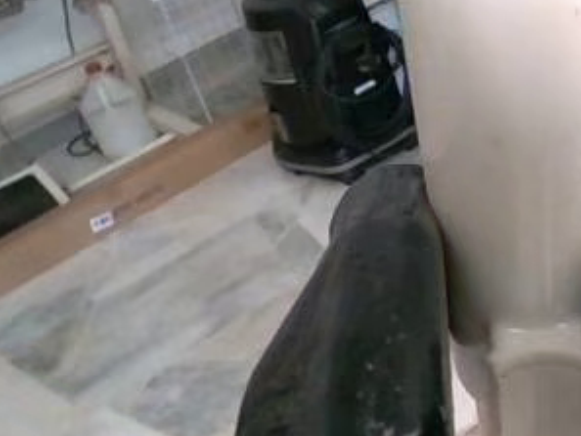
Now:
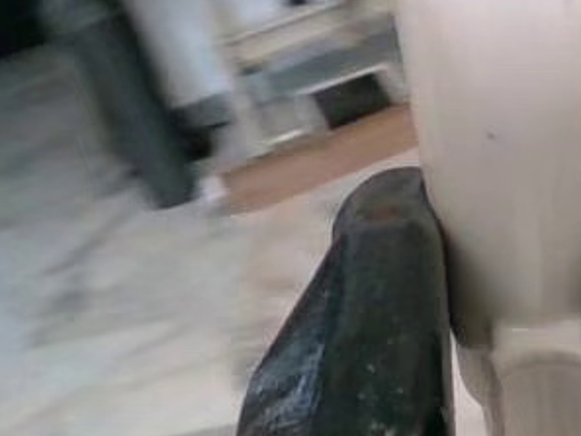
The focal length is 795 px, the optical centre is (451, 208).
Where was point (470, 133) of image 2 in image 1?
moved
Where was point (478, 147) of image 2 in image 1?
moved
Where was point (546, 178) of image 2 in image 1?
moved
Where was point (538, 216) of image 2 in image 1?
moved
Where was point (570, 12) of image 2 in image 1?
moved
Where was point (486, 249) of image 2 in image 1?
moved
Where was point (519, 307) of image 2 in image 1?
moved
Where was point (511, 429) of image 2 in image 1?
on the gripper
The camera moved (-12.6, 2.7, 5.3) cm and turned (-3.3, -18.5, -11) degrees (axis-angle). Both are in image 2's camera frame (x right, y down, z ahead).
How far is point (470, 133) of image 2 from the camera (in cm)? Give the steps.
Same point in image 1: it moved, so can't triangulate
Depth ≈ 7.3 cm
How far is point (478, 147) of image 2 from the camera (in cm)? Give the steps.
Same point in image 1: it moved, so can't triangulate
Depth ≈ 7.3 cm
